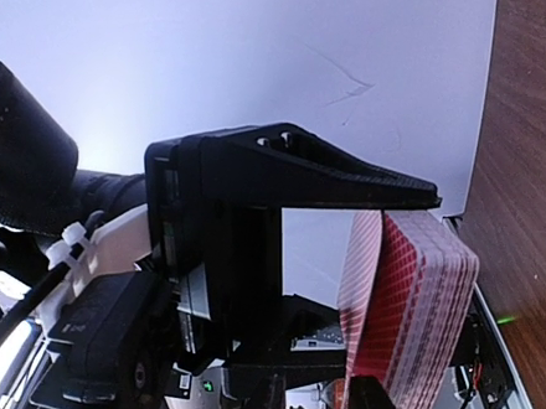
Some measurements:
[INFO] depth gap the spot at pixel [165, 47] vs the spot at pixel [168, 298]: 411 mm
[INFO] depth gap the spot at pixel [427, 15] vs the spot at pixel [104, 253]: 329 mm
[INFO] depth gap the spot at pixel [314, 46] vs the spot at pixel [506, 238]: 98 mm
